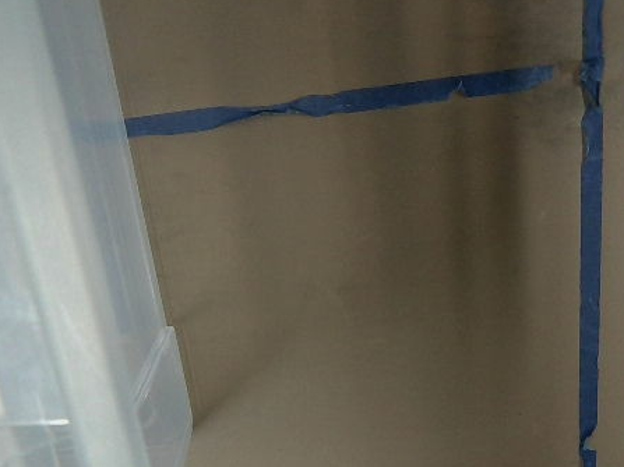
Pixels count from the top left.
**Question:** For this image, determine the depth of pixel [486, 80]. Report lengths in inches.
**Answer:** 11.3in

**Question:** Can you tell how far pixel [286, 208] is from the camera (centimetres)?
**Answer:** 31.1cm

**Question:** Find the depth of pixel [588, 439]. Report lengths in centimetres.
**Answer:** 34.3cm

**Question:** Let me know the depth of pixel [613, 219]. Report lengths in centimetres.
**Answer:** 30.3cm

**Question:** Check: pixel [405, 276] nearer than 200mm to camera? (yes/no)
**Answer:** No

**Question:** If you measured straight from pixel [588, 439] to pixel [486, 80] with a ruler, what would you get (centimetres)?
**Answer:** 20.5cm

